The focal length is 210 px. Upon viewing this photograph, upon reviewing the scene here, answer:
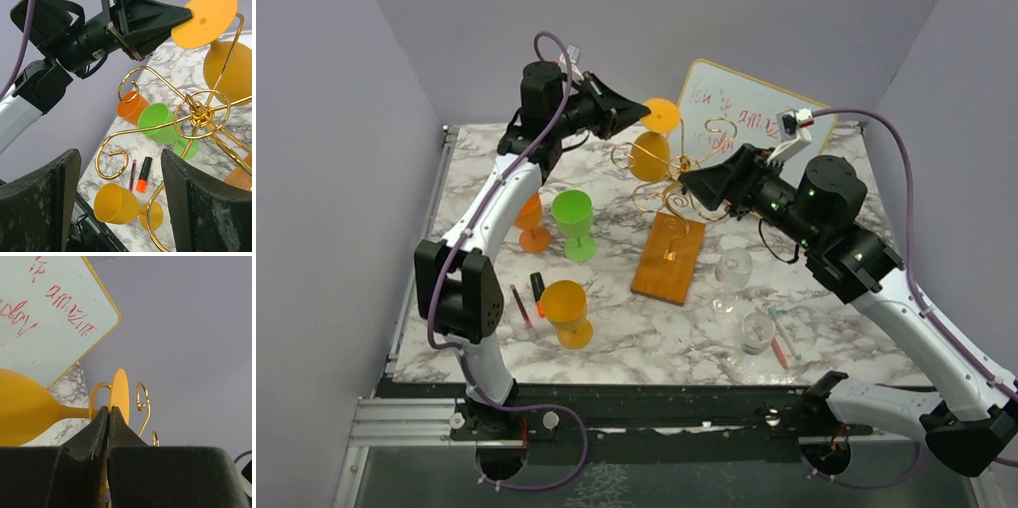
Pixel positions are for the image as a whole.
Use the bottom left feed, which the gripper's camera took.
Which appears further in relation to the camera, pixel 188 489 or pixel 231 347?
pixel 231 347

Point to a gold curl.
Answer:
(98,393)

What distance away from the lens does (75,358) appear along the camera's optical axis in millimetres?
529

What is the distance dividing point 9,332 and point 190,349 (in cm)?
55.7

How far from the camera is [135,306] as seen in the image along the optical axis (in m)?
0.735

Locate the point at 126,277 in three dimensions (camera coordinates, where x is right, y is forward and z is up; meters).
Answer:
(0.003, 0.719, 0.366)

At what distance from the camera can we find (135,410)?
2.732 ft

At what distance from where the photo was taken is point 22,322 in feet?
1.227

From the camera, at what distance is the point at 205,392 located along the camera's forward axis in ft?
2.405

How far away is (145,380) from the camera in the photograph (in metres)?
0.789

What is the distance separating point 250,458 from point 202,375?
0.339 meters

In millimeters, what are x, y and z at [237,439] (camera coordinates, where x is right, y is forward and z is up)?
(398, 740, -206)

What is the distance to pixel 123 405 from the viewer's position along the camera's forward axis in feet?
0.592

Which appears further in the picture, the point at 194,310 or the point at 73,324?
the point at 194,310

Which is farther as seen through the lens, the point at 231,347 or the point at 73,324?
the point at 231,347

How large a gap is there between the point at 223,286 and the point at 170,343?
23.4cm

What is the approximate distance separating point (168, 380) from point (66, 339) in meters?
0.427

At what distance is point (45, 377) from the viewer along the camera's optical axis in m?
0.513
